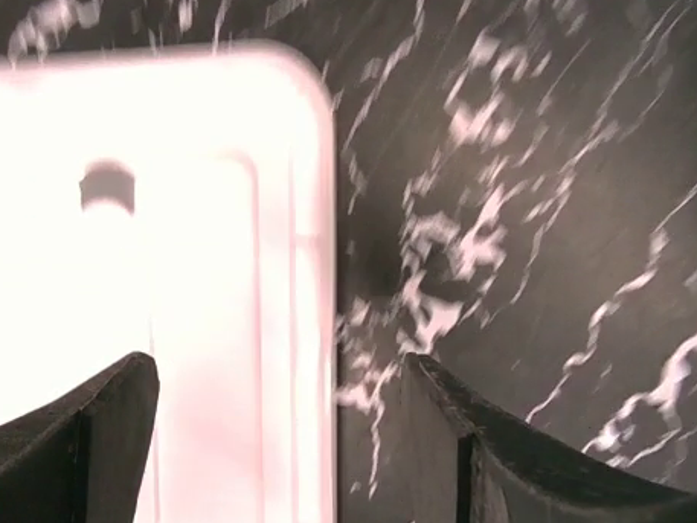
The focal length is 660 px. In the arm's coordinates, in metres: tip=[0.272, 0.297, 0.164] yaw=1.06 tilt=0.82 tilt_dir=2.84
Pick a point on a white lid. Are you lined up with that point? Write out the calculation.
White lid: pixel (107, 183)
Spot straight below the gripper: (361, 302)
Error right in the picture: about -0.118 m
Error up in the picture: about 0.054 m
Picture right, in the arm's axes = (cos(yaw), sin(yaw)) = (cos(1.06), sin(1.06)) = (0.489, 0.872)
Picture up, in the arm's axes = (-sin(yaw), cos(yaw)) = (-0.872, 0.489)
Move = error right * picture right + error up * picture up = -0.118 * (0.489, 0.872) + 0.054 * (-0.872, 0.489) = (-0.105, -0.076) m
New position = tip + move = (0.272, 0.297) + (-0.105, -0.076) = (0.167, 0.221) m
Distance to move = sqrt((-0.105)^2 + (-0.076)^2) = 0.130 m
Lined up (within 0.02 m)? 0.130 >= 0.02, so no
